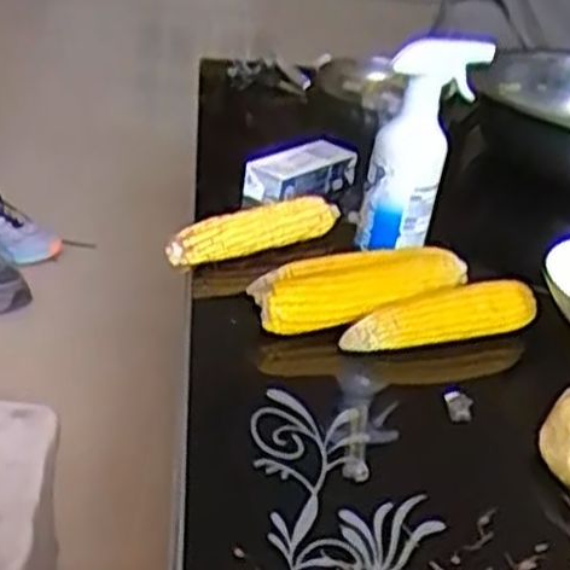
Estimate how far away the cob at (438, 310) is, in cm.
83.3
